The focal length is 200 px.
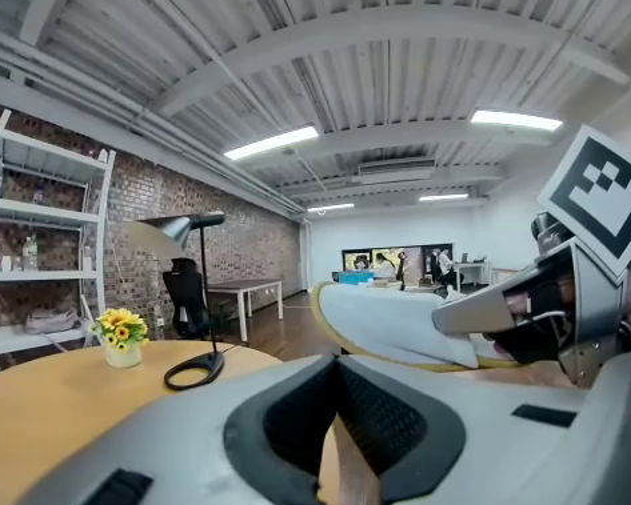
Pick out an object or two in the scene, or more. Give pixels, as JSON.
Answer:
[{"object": "slipper", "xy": [394, 321]}]

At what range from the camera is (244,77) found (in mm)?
1777

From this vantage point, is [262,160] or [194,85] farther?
[262,160]

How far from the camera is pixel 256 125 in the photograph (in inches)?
106.09

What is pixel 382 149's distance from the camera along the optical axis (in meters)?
3.494

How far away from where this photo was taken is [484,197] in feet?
14.643

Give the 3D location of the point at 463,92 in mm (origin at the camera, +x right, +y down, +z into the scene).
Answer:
(1883, -2100, 1790)

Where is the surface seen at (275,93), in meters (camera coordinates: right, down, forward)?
(-0.522, -1.952, 2.091)

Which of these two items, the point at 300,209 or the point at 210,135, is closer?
the point at 210,135

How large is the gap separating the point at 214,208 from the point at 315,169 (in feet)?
7.528

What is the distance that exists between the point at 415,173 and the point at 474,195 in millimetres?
2750

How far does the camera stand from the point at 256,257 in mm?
4625

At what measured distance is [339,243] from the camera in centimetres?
607.9

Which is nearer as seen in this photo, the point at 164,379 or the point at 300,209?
the point at 164,379

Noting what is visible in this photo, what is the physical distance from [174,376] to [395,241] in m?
5.864

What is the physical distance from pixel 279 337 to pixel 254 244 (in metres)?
2.434

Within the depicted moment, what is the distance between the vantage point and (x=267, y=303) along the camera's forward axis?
4934 millimetres

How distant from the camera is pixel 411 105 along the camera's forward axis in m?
2.249
